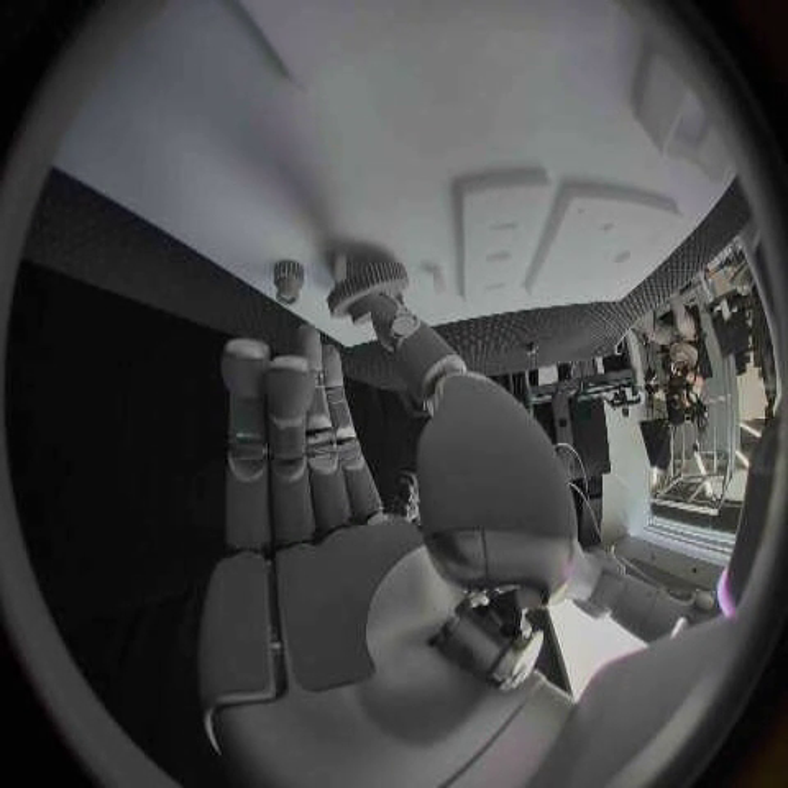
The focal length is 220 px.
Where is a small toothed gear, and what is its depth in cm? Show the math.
Location: (288, 274)
Edge pixels: (289, 260), (289, 302)
Span in pixels = 302 - 260 = 42 px
Physical span ≈ 2.5 cm
Depth = focal length × physical span / span in pixels = 220 × 2.5 / 42 = 13.1 cm
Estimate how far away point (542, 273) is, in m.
0.15
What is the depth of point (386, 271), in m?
0.14
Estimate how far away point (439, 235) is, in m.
0.13
